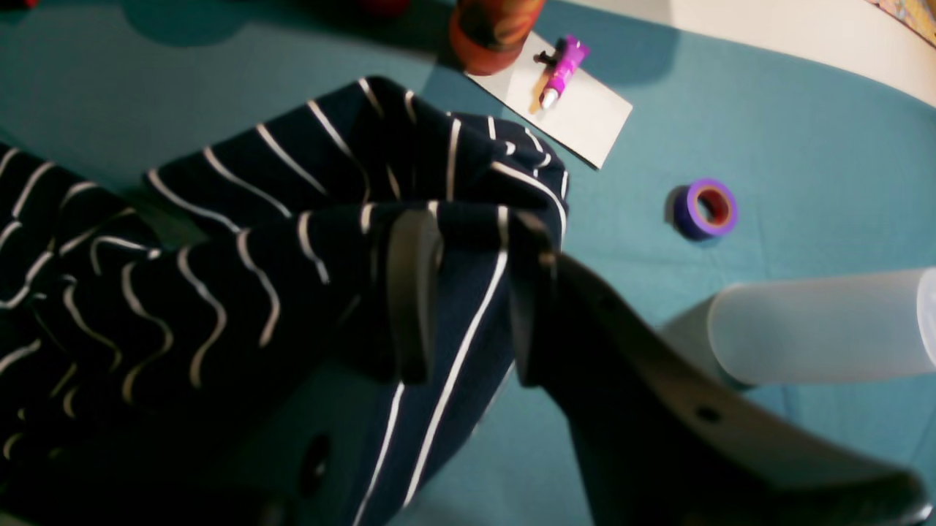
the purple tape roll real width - 5.8cm
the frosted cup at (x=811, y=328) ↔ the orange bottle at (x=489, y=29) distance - 29.9cm
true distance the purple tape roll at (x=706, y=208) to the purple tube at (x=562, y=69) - 17.4cm
